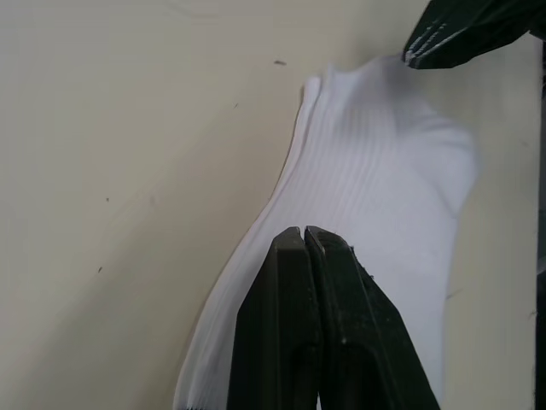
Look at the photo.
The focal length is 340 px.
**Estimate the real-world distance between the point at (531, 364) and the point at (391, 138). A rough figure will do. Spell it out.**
eleven centimetres

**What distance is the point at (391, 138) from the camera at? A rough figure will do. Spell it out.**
seventeen centimetres

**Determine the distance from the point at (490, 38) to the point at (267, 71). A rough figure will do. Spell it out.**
eleven centimetres

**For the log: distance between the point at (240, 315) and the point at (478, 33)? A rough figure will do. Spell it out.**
thirteen centimetres

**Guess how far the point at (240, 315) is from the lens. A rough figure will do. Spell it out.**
seven centimetres

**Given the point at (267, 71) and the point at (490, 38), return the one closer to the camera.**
the point at (490, 38)

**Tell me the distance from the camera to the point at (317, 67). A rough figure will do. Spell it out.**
twenty centimetres

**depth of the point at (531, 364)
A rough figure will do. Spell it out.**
thirteen centimetres

